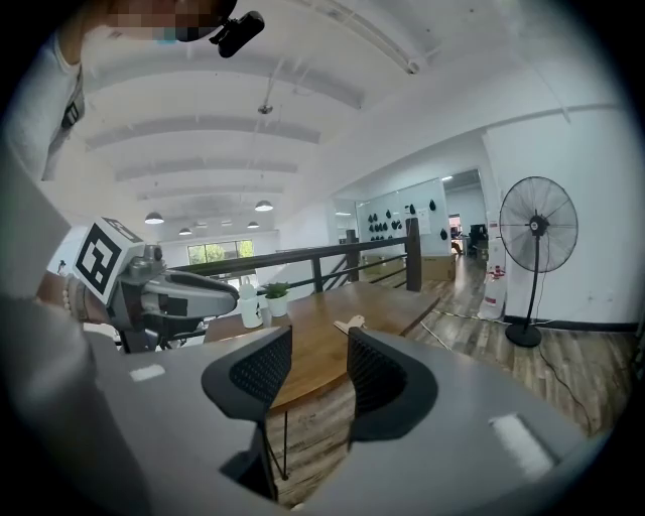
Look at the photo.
what depth is pixel (x=325, y=212) at
I need it in m. Number only.
3.99
what depth is pixel (x=340, y=299) at
I need it in m. Number only.
0.82
what depth is pixel (x=383, y=164) at
I need it in m. Number only.
2.06
what depth is pixel (x=428, y=202) at
I need it in m. Number only.
3.11
